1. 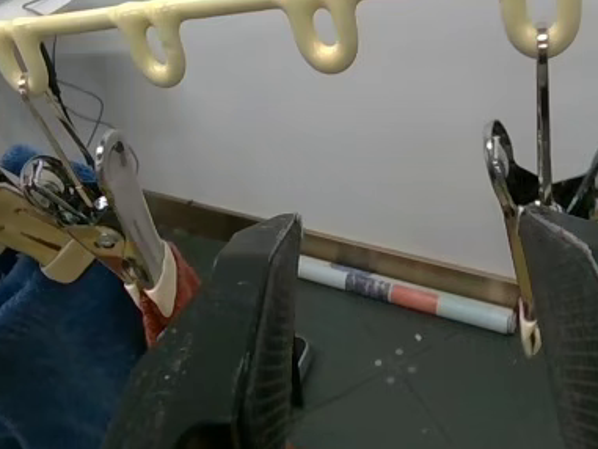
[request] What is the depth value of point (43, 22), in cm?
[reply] 16.8
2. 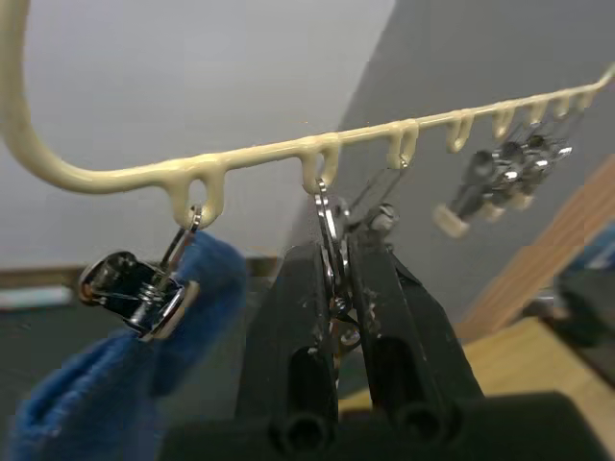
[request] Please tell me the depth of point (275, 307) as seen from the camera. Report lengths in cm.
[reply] 7.6
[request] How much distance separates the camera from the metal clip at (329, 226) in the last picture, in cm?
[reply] 10.5
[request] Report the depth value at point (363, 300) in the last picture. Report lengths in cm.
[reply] 7.5
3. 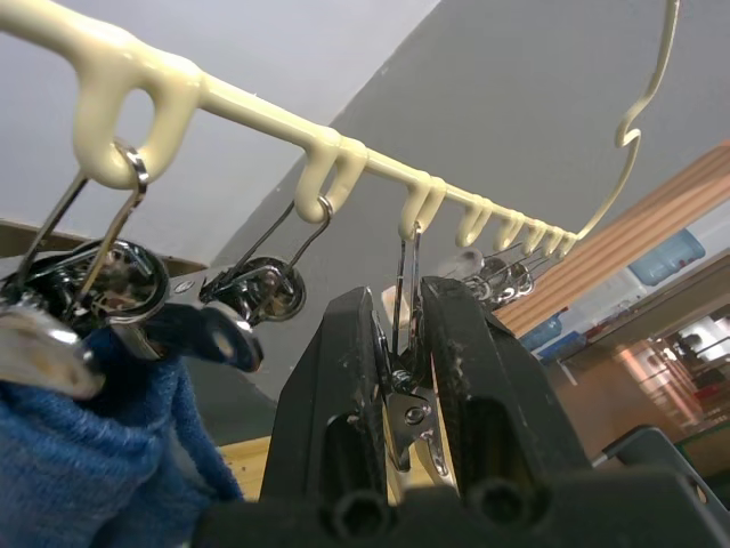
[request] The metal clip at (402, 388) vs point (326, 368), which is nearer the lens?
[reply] point (326, 368)
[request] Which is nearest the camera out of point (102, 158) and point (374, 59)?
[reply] point (102, 158)
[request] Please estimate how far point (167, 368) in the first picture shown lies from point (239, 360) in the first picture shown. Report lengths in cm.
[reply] 0.8
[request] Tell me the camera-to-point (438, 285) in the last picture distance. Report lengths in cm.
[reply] 9.4
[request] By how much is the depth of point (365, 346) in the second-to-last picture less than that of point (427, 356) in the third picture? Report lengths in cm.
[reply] 2.5
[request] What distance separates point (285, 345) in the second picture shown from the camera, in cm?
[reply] 6.7
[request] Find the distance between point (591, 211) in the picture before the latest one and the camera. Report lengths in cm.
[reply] 37.6
